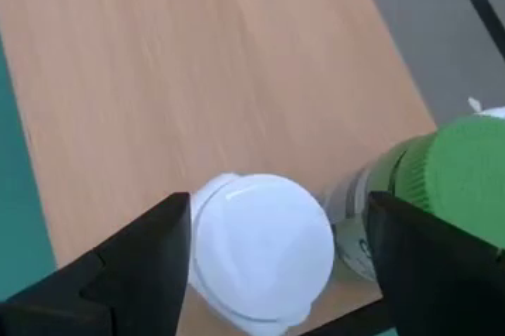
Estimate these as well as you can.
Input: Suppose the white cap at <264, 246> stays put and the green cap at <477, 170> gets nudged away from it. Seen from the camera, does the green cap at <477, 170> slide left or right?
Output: right
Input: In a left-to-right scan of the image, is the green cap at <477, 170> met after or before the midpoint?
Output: after
